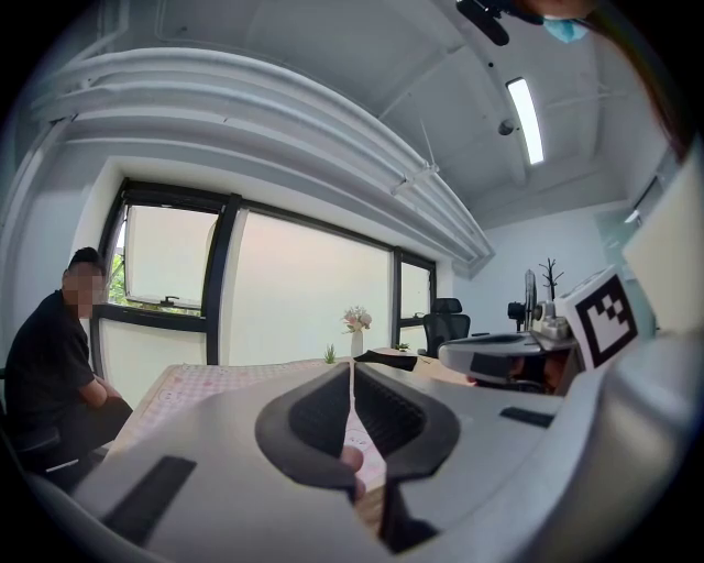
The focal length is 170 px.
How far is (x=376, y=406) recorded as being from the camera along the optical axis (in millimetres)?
79

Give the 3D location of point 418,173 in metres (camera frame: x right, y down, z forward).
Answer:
(0.473, -0.770, 1.010)

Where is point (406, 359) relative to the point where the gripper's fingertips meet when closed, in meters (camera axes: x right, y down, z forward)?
(0.328, 0.426, 0.831)

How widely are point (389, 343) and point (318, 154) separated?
1.874 m

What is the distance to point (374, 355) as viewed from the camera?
1012 mm

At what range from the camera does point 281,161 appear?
928 millimetres

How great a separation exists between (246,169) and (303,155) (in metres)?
0.385

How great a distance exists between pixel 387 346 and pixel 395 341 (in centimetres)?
12.1

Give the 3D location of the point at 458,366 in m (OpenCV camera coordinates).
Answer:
(0.106, 0.086, 0.139)

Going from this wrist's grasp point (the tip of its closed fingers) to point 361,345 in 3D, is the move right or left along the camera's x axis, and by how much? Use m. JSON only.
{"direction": "right", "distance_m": 0.051}

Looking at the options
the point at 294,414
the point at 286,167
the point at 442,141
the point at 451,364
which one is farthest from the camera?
the point at 442,141

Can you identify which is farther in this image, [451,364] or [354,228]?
[354,228]

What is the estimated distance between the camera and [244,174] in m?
0.796

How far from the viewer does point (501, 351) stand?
0.360 feet

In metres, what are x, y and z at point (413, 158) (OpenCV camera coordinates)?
(0.403, -0.809, 0.911)

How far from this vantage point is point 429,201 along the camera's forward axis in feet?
4.457

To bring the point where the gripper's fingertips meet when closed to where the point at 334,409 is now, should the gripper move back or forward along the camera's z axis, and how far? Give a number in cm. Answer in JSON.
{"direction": "back", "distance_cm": 2.8}

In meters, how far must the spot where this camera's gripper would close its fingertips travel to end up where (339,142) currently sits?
1.141

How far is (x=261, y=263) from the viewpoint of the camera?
1.151m

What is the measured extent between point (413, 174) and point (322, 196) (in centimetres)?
67.9

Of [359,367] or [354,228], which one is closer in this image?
[359,367]

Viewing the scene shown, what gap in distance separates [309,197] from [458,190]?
3.090 meters

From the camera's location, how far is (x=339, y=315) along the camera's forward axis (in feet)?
4.889

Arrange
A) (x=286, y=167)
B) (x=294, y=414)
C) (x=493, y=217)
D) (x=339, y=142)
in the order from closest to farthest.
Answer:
(x=294, y=414) < (x=339, y=142) < (x=286, y=167) < (x=493, y=217)

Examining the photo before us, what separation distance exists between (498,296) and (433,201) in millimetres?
2353

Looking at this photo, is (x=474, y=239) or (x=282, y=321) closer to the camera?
(x=282, y=321)

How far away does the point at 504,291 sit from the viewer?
2.326m
